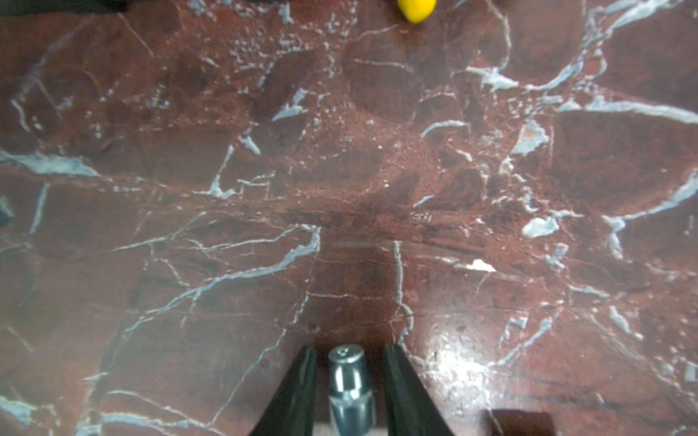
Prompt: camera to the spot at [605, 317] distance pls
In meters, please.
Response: 0.093

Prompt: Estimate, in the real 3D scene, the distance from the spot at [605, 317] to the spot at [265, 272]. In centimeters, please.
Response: 13.3

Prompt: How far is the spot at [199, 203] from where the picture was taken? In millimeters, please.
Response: 101

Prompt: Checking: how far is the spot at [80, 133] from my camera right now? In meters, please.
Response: 0.104

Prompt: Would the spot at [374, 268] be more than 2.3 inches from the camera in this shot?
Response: Yes

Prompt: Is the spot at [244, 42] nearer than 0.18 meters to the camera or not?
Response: Yes

